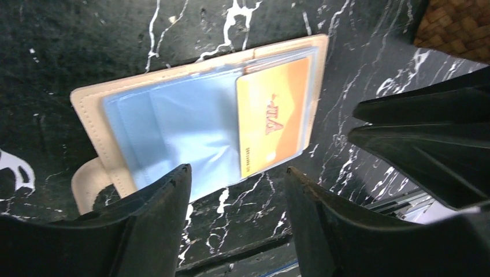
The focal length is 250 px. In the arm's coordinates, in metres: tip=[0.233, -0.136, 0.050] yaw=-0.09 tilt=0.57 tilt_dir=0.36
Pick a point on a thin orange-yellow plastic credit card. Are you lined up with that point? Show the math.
Thin orange-yellow plastic credit card: at (271, 89)
Going straight down, the gripper lands at: (215, 144)
Gap right in the image ≈ 0.041 m
Gap up in the image ≈ 0.033 m
Image right, in the arm's axes = (cos(yaw), sin(yaw)) = (cos(-0.09), sin(-0.09)) = (0.996, -0.090)
Image up, in the arm's axes = (-sin(yaw), cos(yaw)) = (0.090, 0.996)
Move = gap right × image right + gap up × image up = 0.041 × (0.996, -0.090) + 0.033 × (0.090, 0.996) = (0.044, 0.029) m
Target = tip + move = (0.233, -0.136) + (0.044, 0.029) = (0.277, -0.107) m
Length of the move = √(0.044² + 0.029²) = 0.053 m
Lined up (within 0.02 m)? 0.053 ≥ 0.02, so no
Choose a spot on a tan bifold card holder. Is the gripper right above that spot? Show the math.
Tan bifold card holder: at (244, 135)
Going straight down, the gripper lands at: (215, 144)
Gap right in the image ≈ 0.022 m
Gap up in the image ≈ 0.001 m
Image right, in the arm's axes = (cos(yaw), sin(yaw)) = (cos(-0.09), sin(-0.09)) = (0.996, -0.090)
Image up, in the arm's axes = (-sin(yaw), cos(yaw)) = (0.090, 0.996)
Move = gap right × image right + gap up × image up = 0.022 × (0.996, -0.090) + 0.001 × (0.090, 0.996) = (0.022, -0.001) m
Target = tip + move = (0.233, -0.136) + (0.022, -0.001) = (0.255, -0.137) m
Length of the move = √(0.022² + (-0.001)²) = 0.022 m
Lined up (within 0.02 m)? 0.022 ≥ 0.02, so no
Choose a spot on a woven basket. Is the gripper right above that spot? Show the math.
Woven basket: at (453, 32)
Going straight down, the gripper lands at: (215, 144)
Gap right in the image ≈ 0.207 m
Gap up in the image ≈ 0.056 m
Image right, in the arm's axes = (cos(yaw), sin(yaw)) = (cos(-0.09), sin(-0.09)) = (0.996, -0.090)
Image up, in the arm's axes = (-sin(yaw), cos(yaw)) = (0.090, 0.996)
Move = gap right × image right + gap up × image up = 0.207 × (0.996, -0.090) + 0.056 × (0.090, 0.996) = (0.211, 0.037) m
Target = tip + move = (0.233, -0.136) + (0.211, 0.037) = (0.444, -0.099) m
Length of the move = √(0.211² + 0.037²) = 0.214 m
Lined up (within 0.02 m)? 0.214 ≥ 0.02, so no
